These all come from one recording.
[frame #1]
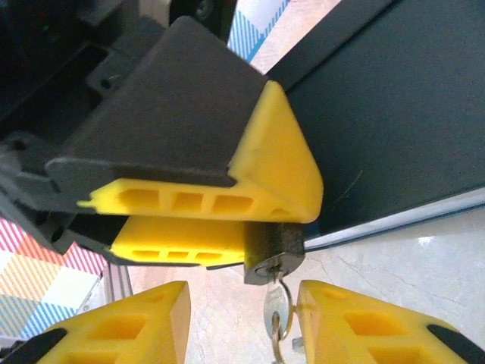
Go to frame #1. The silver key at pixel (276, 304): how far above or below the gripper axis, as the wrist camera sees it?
Looking through the wrist camera, the vertical separation between the gripper's forward line and the silver key at pixel (276, 304) is 0.3cm down.
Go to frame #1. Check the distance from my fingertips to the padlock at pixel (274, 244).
Distance from the fingertips to the padlock at pixel (274, 244): 2.0cm.
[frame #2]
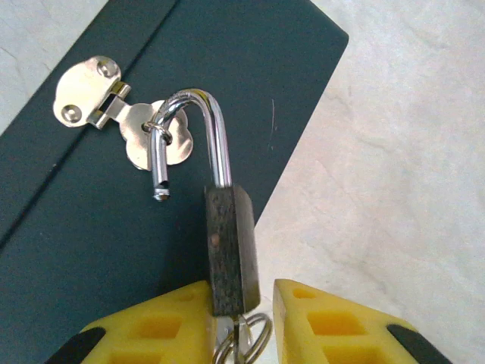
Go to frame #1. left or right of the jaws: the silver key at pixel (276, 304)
Compared with the jaws, the silver key at pixel (276, 304) is off to the right.
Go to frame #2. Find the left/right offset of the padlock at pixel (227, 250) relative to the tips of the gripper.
The left/right gap between the gripper fingers and the padlock at pixel (227, 250) measures 0.4cm left.
